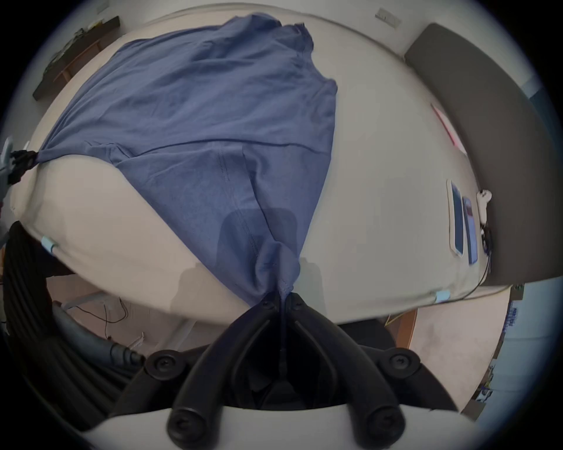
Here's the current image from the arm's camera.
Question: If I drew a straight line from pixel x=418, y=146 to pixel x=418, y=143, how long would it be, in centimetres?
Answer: Approximately 0.9 cm.

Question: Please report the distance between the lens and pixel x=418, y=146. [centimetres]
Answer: Approximately 21.1 cm.

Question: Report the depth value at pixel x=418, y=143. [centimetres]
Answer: Approximately 21.3 cm.

